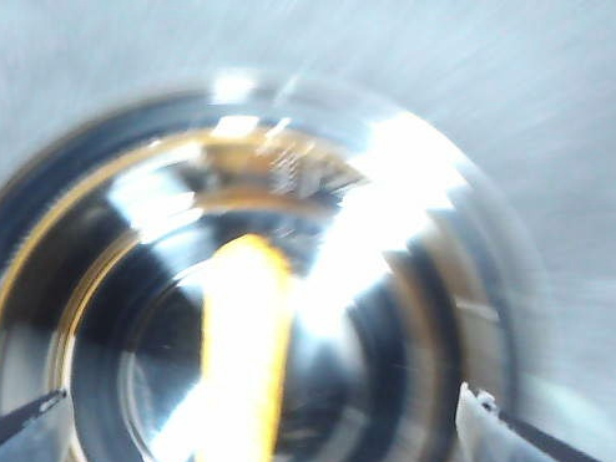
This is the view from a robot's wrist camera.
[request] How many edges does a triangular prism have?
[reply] Nine edges
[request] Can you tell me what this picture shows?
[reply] A blurry view from above into a shiny round metal container holding a long rounded object, with the tips of a gripper at the lower edges.
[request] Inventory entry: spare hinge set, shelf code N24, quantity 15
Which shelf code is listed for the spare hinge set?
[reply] Shelf code N24
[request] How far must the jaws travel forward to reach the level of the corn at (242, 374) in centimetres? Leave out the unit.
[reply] 11.2
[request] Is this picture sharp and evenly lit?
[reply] No, it is blurred by motion and has overexposed glare.
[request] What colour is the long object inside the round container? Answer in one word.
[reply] Yellow
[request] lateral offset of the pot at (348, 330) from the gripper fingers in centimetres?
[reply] right 4.1
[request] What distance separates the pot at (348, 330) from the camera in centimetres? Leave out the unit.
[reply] 31.3
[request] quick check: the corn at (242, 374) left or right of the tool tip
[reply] left
